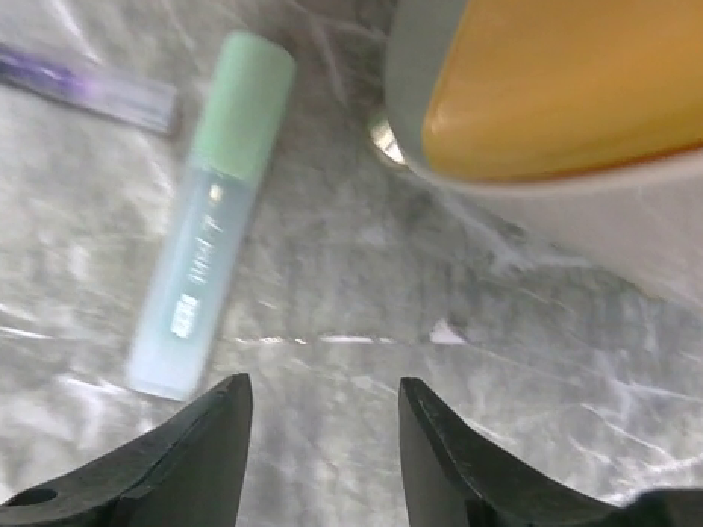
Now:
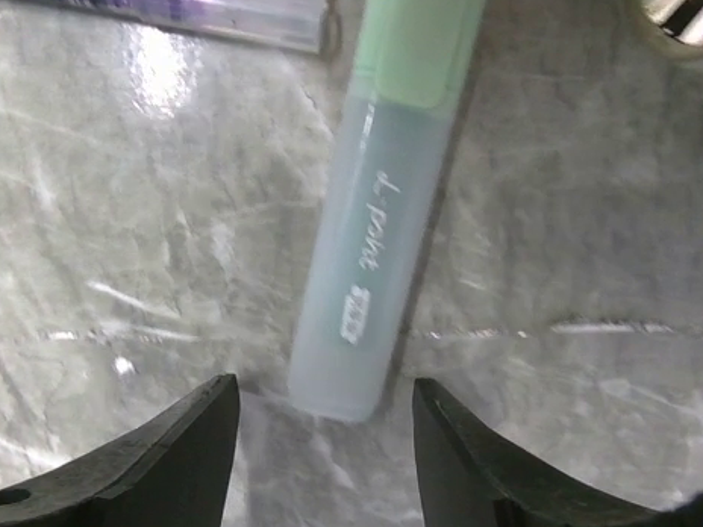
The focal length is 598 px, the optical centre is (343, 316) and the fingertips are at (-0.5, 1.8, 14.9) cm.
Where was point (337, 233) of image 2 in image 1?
[175, 257]
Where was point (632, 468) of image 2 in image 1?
[374, 441]
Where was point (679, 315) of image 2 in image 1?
[400, 332]
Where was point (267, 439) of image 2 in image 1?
[101, 424]
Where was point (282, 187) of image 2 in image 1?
[131, 223]
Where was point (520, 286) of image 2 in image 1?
[299, 307]
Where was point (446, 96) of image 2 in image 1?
[254, 173]
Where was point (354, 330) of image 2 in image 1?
[182, 327]
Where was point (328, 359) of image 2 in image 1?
[161, 350]
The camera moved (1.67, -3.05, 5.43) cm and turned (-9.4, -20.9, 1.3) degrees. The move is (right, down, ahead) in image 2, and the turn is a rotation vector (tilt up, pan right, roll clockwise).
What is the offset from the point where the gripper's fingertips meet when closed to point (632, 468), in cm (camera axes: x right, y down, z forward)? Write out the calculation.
Same point in image 1: (374, 441)
Lens distortion: small
With the camera's turn undone = (374, 441) rotated by (9.4, 20.9, -1.3) degrees = (607, 343)
Parallax in y = 343 − 468 = -125 px
Pixels from centre = 343 − 316 = 27 px
Depth = (focal length × move down − pixels from centre × move ahead) ÷ parallax = (598 × (-3.05) − 27 × 5.43) ÷ (-125) = (-1823.9 − 146.61) ÷ (-125) = -1970.51 ÷ (-125) = 15.8 cm
Right of the camera = (x − centre x) × depth ÷ focal length = (632 − 343) × 15.8 ÷ 598 = 7.6 cm
Down from the camera = (y − centre y) × depth ÷ focal length = (468 − 316) × 15.8 ÷ 598 = 4.0 cm
From the fingertips = (right, down, depth) − fingertips = (7.6, 4.0, 15.8) − (-0.5, 1.8, 14.9) = (8.1, 2.2, 0.9) cm
Between the fingers? no
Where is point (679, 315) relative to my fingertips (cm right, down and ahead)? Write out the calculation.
Same point in image 1: (400, 332)
Lens distortion: small
With the camera's turn undone = (400, 332) rotated by (9.4, 20.9, -1.3) degrees = (641, 224)
Parallax in y = 224 − 315 = -91 px
Pixels from centre = 224 − 316 = -92 px
Depth = (focal length × move down − pixels from centre × move ahead) ÷ parallax = (598 × (-3.05) − (-92) × 5.43) ÷ (-91) = (-1823.9 − (-499.56)) ÷ (-91) = -1324.34 ÷ (-91) = 14.6 cm
Right of the camera = (x − centre x) × depth ÷ focal length = (679 − 343) × 14.6 ÷ 598 = 8.2 cm
Down from the camera = (y − centre y) × depth ÷ focal length = (315 − 316) × 14.6 ÷ 598 = 0.0 cm
From the fingertips = (right, down, depth) − fingertips = (8.2, 0.0, 14.6) − (-0.5, 1.8, 14.9) = (8.7, -1.8, -0.3) cm
Between the fingers? no
